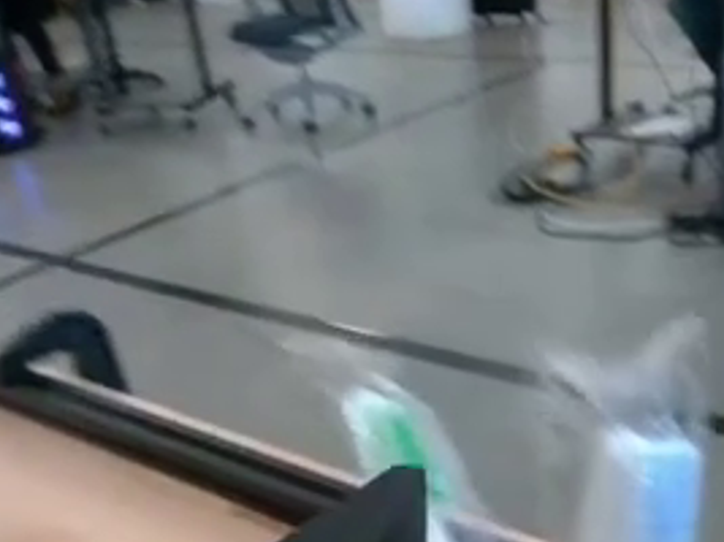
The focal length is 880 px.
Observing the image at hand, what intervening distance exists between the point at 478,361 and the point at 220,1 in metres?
4.09

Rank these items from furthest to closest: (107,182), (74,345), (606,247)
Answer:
(107,182) → (606,247) → (74,345)

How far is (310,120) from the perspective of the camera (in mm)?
4844

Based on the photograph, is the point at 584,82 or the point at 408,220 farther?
the point at 584,82

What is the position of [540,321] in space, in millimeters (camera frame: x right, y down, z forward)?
(507, 141, 2462)

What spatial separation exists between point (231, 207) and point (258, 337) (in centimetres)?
122.0

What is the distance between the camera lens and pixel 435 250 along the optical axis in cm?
303.7

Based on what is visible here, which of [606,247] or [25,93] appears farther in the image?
[25,93]

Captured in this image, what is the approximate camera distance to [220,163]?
14.144 ft

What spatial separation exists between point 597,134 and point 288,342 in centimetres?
178.0

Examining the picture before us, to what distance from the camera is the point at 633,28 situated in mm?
4023

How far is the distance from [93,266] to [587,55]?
3.35m

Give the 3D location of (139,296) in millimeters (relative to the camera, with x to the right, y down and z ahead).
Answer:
(-693, 91, 2990)

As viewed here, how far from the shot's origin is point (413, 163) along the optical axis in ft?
13.05

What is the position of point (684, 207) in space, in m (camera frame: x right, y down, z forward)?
(1.170, -0.237, 3.099)

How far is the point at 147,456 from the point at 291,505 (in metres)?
0.11

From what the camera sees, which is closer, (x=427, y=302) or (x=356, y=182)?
(x=427, y=302)

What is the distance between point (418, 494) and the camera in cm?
9.7

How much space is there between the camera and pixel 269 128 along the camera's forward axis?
4783 mm

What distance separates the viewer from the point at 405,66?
5.79 m

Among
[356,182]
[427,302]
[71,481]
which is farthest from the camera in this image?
[356,182]

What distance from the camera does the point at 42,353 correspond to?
0.58 m

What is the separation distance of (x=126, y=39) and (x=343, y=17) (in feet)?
6.31
